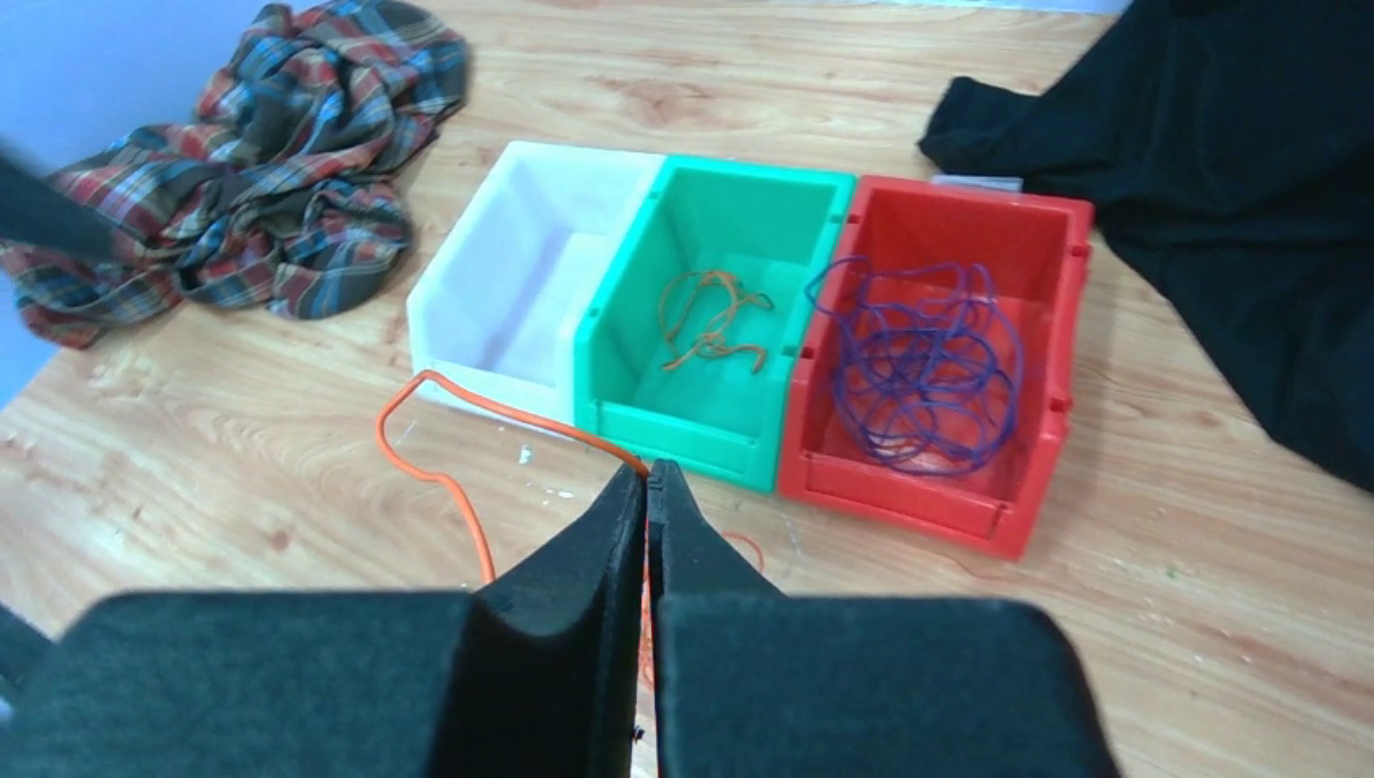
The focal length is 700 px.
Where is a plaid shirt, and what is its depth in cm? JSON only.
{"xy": [250, 201], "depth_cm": 53.8}
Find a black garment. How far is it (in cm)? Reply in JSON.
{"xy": [1199, 128], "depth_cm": 36.8}
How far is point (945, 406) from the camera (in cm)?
39.2
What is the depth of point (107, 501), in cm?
50.5
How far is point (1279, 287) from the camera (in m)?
0.37
